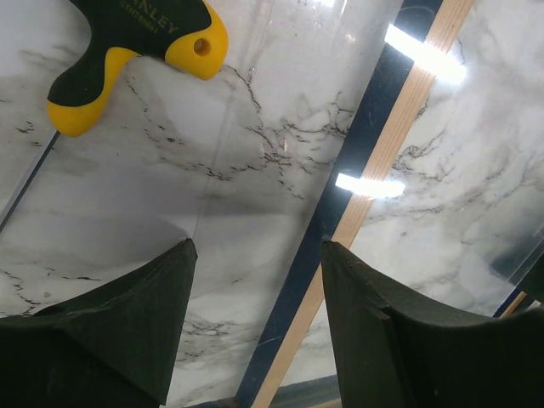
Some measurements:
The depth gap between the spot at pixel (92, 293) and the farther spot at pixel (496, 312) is 29.2 cm.
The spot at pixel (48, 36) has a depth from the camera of 9.2 cm.
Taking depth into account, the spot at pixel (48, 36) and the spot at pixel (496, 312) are 46.1 cm apart.
